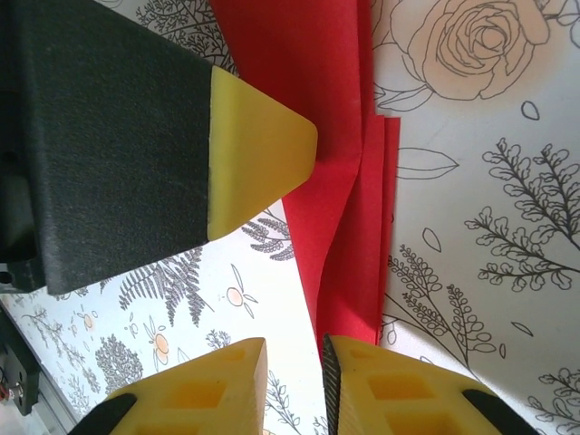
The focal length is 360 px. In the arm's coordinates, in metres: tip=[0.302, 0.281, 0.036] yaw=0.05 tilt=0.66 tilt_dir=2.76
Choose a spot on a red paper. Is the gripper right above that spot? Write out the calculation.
Red paper: at (303, 50)
Going straight down, the gripper lands at: (338, 318)
Error right in the image ~ -0.010 m
Error up in the image ~ 0.081 m
Image right, in the arm's axes = (cos(yaw), sin(yaw)) = (cos(0.05), sin(0.05)) = (0.999, 0.050)
Image up, in the arm's axes = (-sin(yaw), cos(yaw)) = (-0.050, 0.999)
Move = error right * image right + error up * image up = -0.010 * (0.999, 0.050) + 0.081 * (-0.050, 0.999) = (-0.014, 0.080) m
New position = tip + move = (0.302, 0.281) + (-0.014, 0.080) = (0.288, 0.361) m
Distance to move = sqrt((-0.014)**2 + 0.080**2) = 0.081 m
Lined up (within 0.02 m)? 0.081 >= 0.02, so no
